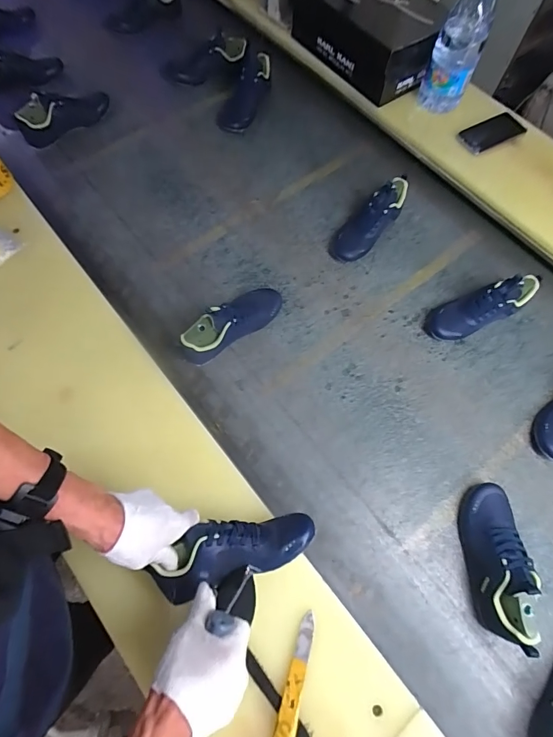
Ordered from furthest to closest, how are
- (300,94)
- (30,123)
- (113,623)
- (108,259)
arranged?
(300,94)
(30,123)
(108,259)
(113,623)

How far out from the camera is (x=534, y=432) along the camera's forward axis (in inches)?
28.40

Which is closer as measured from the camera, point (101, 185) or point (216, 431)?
point (216, 431)

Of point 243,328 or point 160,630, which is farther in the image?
point 243,328

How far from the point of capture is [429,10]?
3.599ft

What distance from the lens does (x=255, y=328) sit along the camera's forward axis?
0.773m

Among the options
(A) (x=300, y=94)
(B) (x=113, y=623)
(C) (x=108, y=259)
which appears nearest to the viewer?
(B) (x=113, y=623)

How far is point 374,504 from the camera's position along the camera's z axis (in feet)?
2.154

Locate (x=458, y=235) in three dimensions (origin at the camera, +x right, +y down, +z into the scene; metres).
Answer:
(0.417, -0.304, 0.912)

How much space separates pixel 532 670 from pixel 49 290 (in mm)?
1022

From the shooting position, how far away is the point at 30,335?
72.7cm

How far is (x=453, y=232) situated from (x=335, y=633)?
839 mm

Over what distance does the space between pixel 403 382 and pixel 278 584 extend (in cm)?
41.4

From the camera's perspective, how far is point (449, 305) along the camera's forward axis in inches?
31.72

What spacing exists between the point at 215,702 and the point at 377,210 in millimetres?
842

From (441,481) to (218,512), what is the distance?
1.254ft

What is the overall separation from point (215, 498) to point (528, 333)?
70.2 cm

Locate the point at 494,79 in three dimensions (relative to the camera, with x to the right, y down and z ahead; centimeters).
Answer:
(99.3, -131.1, 181.9)

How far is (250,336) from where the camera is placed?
0.767 metres

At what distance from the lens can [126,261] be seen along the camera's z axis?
845mm

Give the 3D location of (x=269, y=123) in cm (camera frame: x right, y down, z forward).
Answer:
(-1.7, -60.0, 98.3)

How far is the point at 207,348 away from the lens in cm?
70.4

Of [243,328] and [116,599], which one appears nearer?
[116,599]
